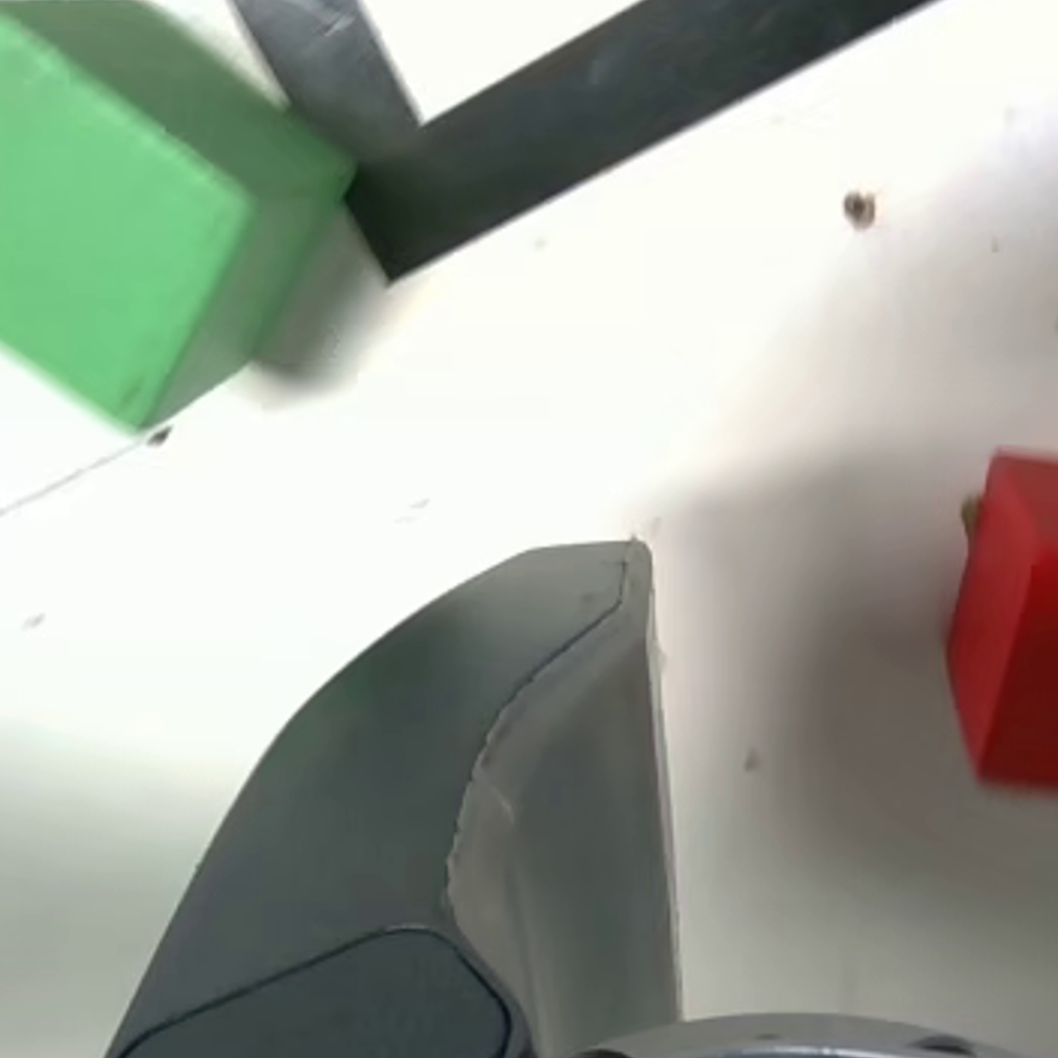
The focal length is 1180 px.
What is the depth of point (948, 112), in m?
0.170
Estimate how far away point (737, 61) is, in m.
0.170
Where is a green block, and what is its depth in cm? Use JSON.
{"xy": [115, 208], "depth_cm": 15.1}
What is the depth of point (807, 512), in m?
0.203
